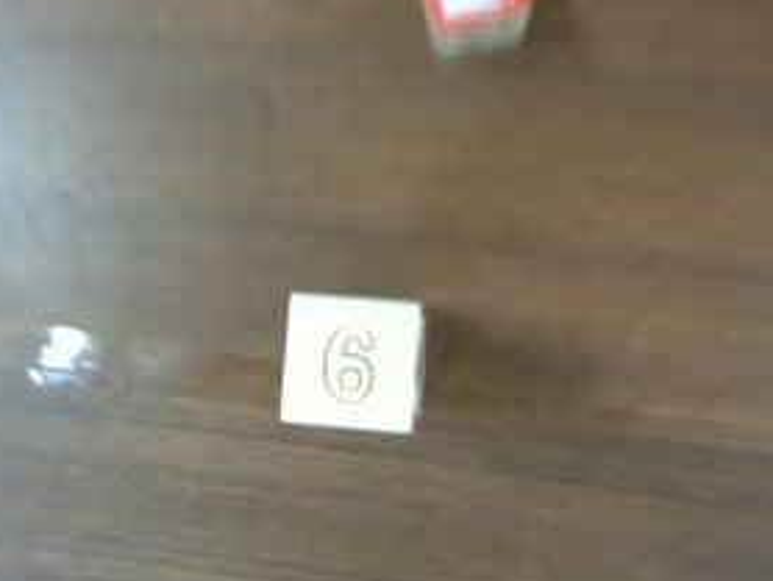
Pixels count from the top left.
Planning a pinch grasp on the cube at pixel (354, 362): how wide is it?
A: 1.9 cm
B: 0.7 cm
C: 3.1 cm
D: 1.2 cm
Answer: C
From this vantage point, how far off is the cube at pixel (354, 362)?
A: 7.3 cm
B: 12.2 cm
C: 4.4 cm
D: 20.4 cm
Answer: D
